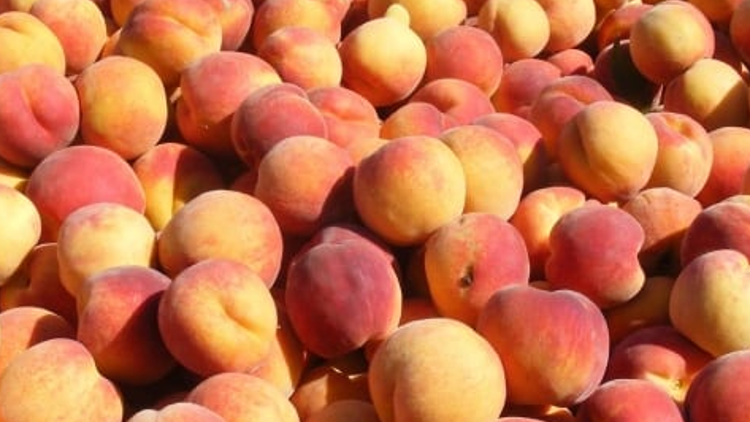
For this image, determine the depth of the peach at (436, 383). (in inches) Number only.
Answer:
35
What distance is point (21, 42) from the camera at? (in inches) Number only.
Answer:
44
What depth does the camera see point (411, 251) at? (in inches) Number only.
Answer:
40
distance from point (411, 251) to the peach at (436, 383)? (in inches) Number only.
Answer:
6
I'd like the distance from the camera to point (286, 54). (in inches) Number only.
Answer:
44
What's the as-the-crow-flies distance from point (7, 119) to point (286, 54)? (in inches) Number only.
Answer:
8
What's the distance to point (7, 119) from the camera position? (in inches) Number only.
Answer:
41
